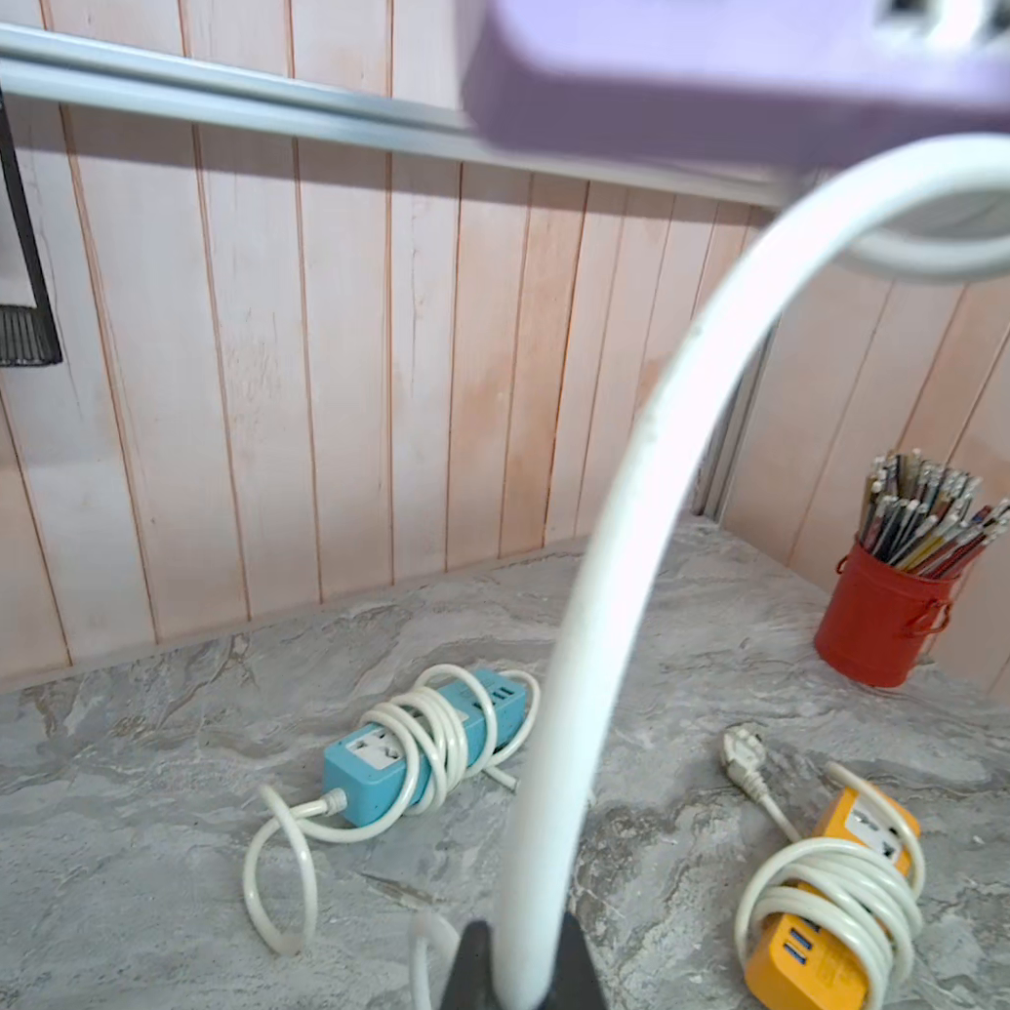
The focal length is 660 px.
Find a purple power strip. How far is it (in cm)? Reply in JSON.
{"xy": [786, 71], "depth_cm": 10.2}
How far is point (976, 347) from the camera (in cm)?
65.9
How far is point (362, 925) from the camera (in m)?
0.376
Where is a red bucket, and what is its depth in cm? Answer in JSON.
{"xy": [890, 608], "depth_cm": 59.0}
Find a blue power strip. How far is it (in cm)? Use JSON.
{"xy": [363, 759], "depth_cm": 39.7}
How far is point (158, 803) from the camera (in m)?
0.421
